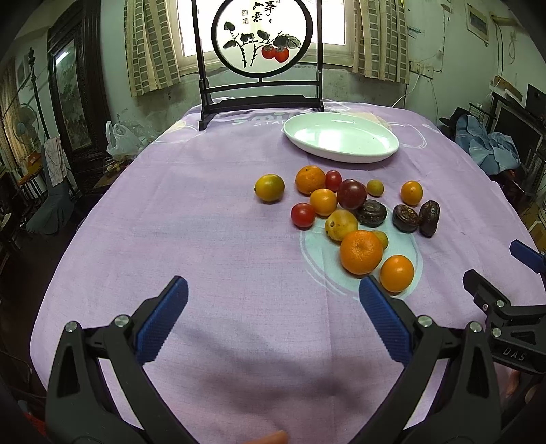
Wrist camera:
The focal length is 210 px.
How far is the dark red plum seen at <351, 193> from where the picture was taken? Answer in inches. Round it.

Roughly 9 in from the viewpoint.

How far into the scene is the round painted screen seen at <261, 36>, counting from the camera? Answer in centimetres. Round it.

That's 41 cm.

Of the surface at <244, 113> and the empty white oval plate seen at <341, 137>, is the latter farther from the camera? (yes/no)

No.

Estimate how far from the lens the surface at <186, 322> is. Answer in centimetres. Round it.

Roughly 17 cm from the viewpoint.

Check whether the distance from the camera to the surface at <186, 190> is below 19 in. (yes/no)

Yes.

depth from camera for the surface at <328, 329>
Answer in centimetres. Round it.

I'd estimate 16 cm.

